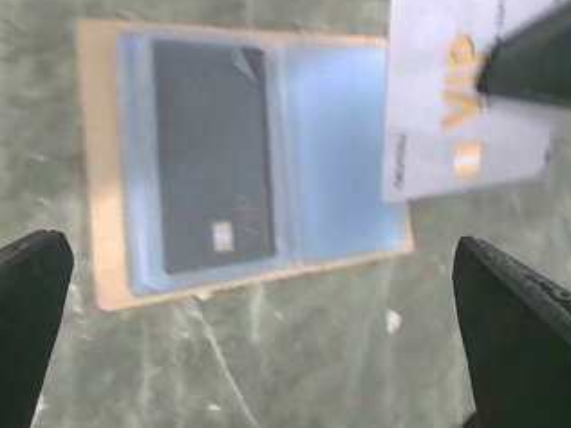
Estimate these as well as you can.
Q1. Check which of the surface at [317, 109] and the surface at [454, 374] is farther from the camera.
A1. surface at [454, 374]

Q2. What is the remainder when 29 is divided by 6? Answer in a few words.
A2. The remainder is 5.

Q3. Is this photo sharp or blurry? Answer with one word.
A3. Blurry

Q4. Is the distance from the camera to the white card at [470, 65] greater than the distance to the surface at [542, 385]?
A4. yep

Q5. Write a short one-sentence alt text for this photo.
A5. A gripper holds a pale card near an open tan wallet-like holder with clear pockets on a scuffed surface.

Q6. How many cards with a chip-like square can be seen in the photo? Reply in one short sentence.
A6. There are two of them.

